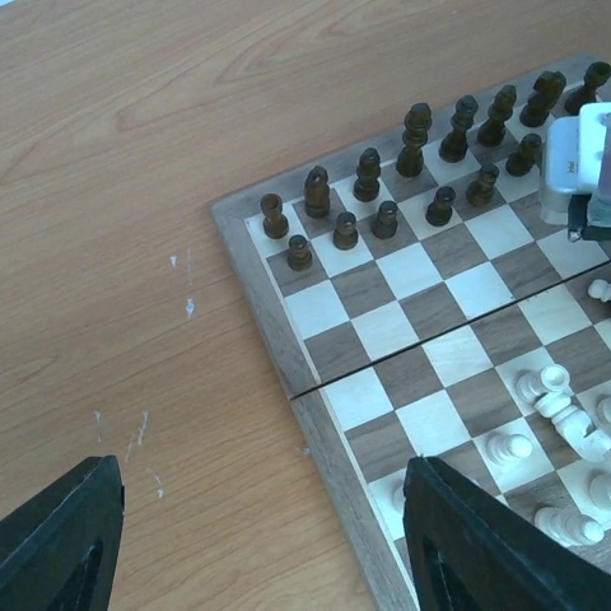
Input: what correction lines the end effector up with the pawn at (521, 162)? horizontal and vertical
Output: right 16.0 centimetres and up 2.4 centimetres
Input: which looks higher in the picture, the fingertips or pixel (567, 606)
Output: the fingertips
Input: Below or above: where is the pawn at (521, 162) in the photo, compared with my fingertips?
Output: above
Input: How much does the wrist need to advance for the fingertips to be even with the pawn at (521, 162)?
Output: 24.6 centimetres
